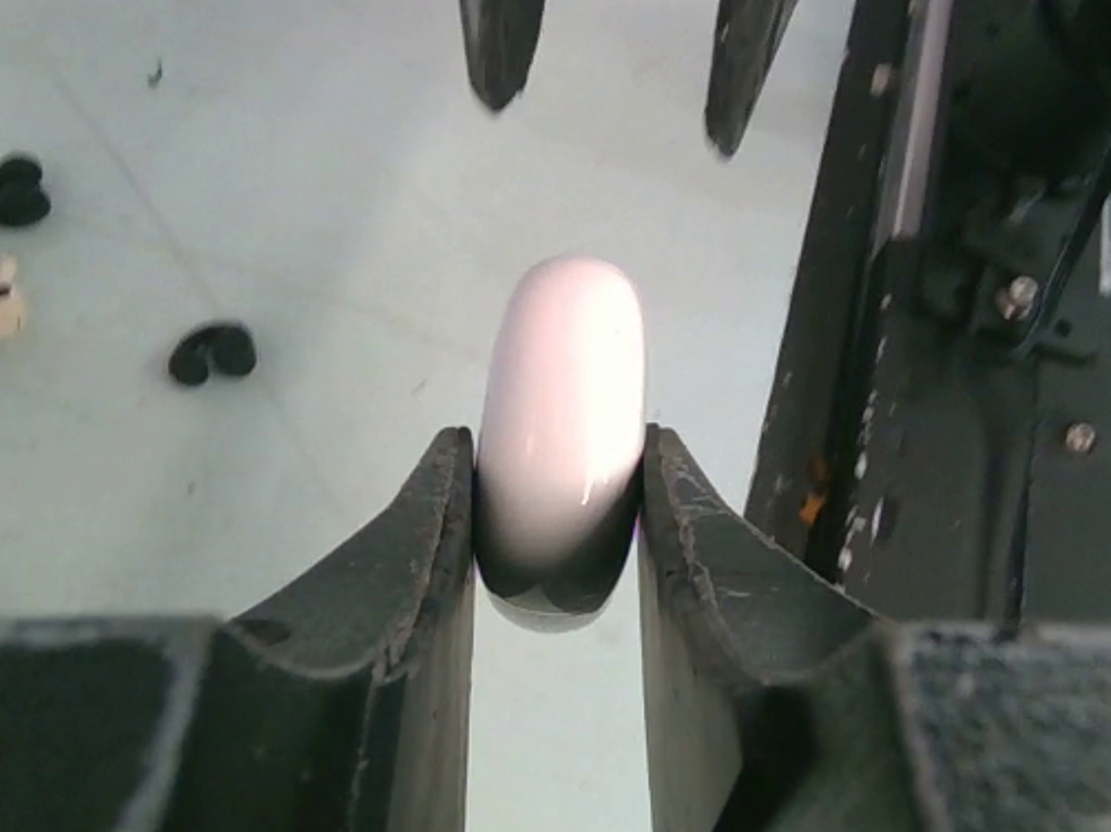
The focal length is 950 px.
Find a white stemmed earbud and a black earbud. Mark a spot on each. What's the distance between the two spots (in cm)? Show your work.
White stemmed earbud: at (1, 313), depth ≈ 29.2 cm
Black earbud: at (14, 202), depth ≈ 31.1 cm
Gap in the image plane ≈ 3.8 cm
Depth gap = 31.1 − 29.2 = 1.9 cm
Straight-line distance = √(gap in the image plane² + depth gap²) = √(3.8² + 1.9²) = 4.2 cm
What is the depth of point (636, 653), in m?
0.288
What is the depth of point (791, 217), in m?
0.368
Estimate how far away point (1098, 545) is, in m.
0.320
